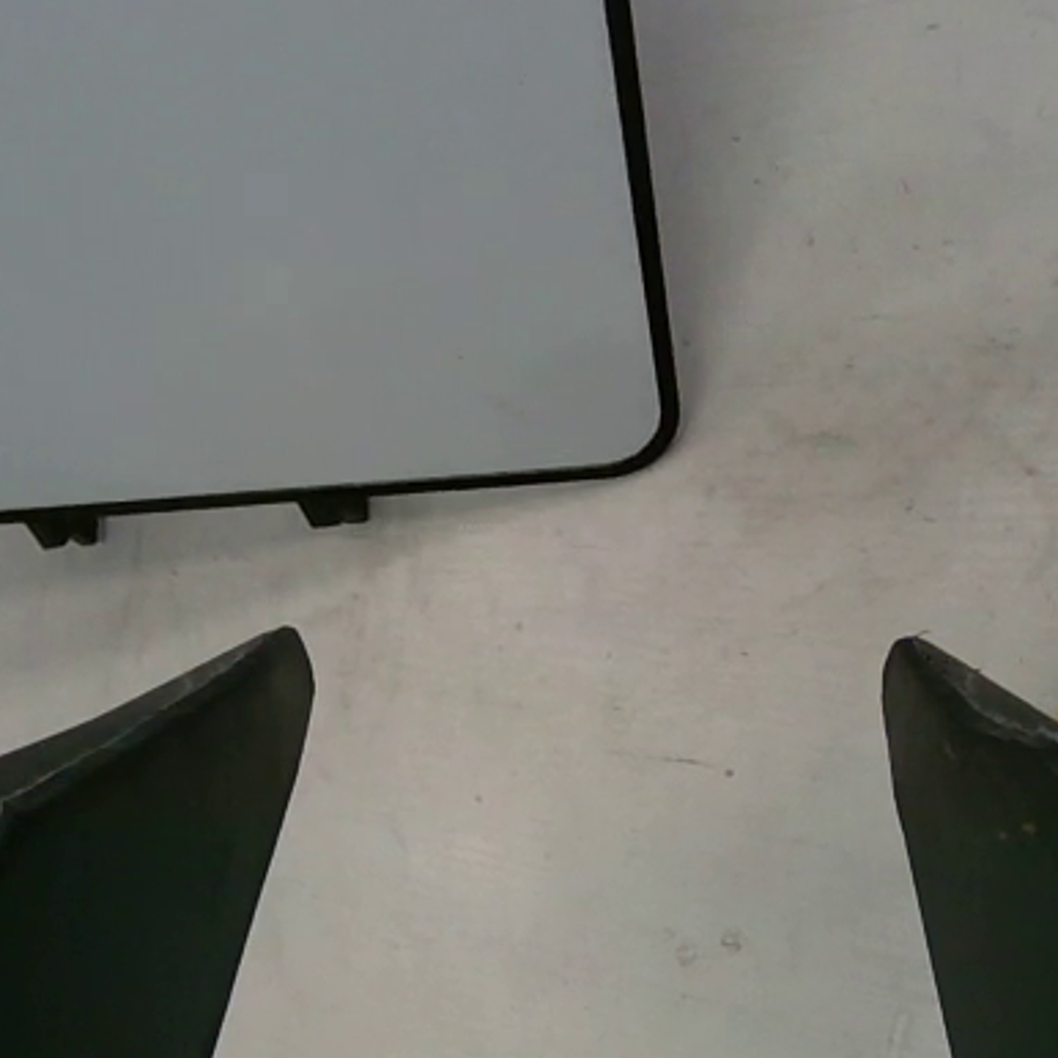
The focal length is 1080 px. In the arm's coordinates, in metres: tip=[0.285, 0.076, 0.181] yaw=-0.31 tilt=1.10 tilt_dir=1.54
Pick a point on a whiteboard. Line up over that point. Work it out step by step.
Whiteboard: at (195, 256)
Going straight down, the gripper lands at: (900, 678)
Gap right in the picture ≈ -0.185 m
Gap up in the picture ≈ 0.123 m
Picture right, in the arm's axes = (cos(yaw), sin(yaw)) = (cos(-0.31), sin(-0.31)) = (0.952, -0.305)
Picture up, in the arm's axes = (-sin(yaw), cos(yaw)) = (0.305, 0.952)
Move = gap right × picture right + gap up × picture up = -0.185 × (0.952, -0.305) + 0.123 × (0.305, 0.952) = (-0.139, 0.174) m
Target = tip + move = (0.285, 0.076) + (-0.139, 0.174) = (0.146, 0.250) m
Distance to move = √((-0.139)² + 0.174²) = 0.223 m
Lined up before the move (within 0.02 m)? 0.223 ≥ 0.02, so no
